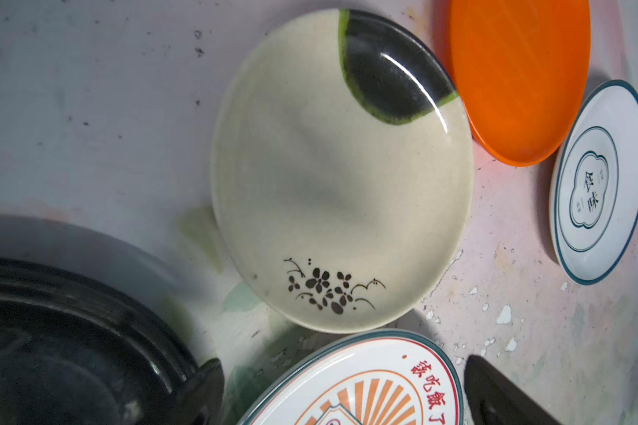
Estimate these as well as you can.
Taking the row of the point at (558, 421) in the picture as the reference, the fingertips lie above it.
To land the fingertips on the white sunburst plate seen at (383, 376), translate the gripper 29 mm right, 77 mm down and 48 mm forward.
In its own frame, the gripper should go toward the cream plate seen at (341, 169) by 1 mm right and 51 mm up.
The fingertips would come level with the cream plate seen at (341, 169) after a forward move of 76 mm.
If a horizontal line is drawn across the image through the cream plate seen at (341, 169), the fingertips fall below it.
